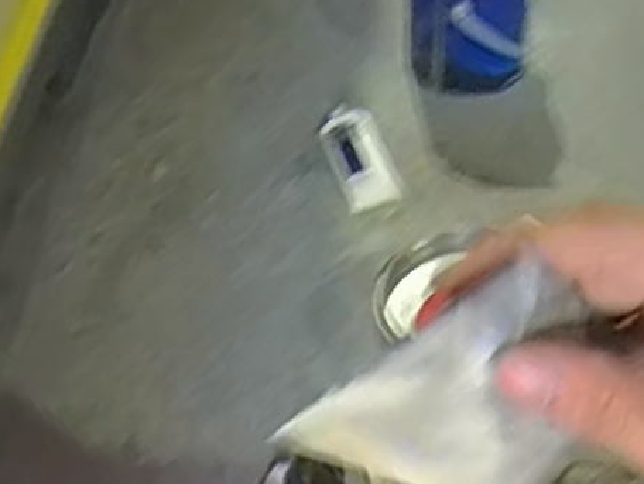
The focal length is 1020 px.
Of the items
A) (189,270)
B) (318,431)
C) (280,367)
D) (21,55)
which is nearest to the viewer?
(318,431)

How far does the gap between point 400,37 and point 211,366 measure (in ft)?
1.595

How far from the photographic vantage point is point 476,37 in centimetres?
110.6

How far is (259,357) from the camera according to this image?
973 mm

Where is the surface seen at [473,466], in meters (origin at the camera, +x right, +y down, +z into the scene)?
(0.045, 0.066, 0.295)

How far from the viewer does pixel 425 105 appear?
117.5 cm

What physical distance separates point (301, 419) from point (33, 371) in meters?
0.750

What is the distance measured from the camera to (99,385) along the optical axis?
940 millimetres

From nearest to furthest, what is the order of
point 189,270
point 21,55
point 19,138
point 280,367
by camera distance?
1. point 21,55
2. point 19,138
3. point 280,367
4. point 189,270

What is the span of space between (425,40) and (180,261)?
378 mm

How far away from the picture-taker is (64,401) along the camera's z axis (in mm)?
931

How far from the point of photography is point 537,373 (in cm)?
26.1

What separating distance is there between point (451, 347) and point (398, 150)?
2.836 ft

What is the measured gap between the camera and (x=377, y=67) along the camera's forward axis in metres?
1.223

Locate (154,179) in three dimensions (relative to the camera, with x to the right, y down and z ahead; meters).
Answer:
(-0.178, -0.066, 1.104)

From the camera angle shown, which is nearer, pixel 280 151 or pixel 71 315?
pixel 71 315

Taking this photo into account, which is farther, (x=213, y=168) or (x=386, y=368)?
(x=213, y=168)

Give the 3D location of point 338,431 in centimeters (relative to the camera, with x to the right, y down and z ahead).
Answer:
(0.4, 4.7, 25.0)

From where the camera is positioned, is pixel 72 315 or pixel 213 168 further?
pixel 213 168

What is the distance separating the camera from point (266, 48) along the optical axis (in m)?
1.211

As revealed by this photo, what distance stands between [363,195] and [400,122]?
117 mm

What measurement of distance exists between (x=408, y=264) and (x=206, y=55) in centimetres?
43.8

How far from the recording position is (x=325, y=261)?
1043mm
